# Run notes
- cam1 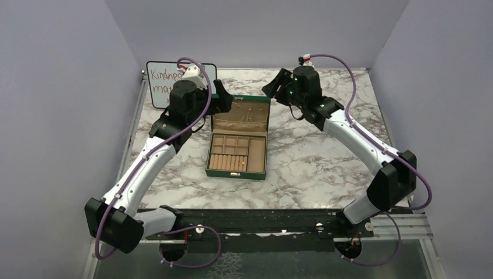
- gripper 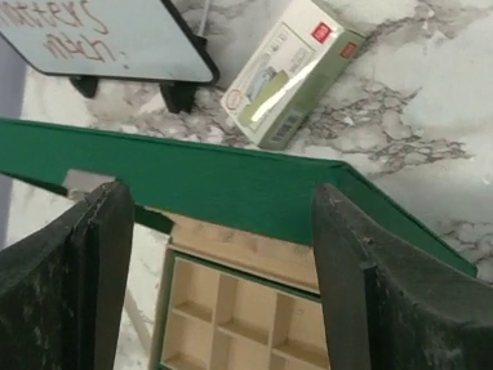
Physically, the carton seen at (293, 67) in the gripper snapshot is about 11.2cm in length.
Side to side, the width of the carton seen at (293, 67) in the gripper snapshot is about 6.1cm.
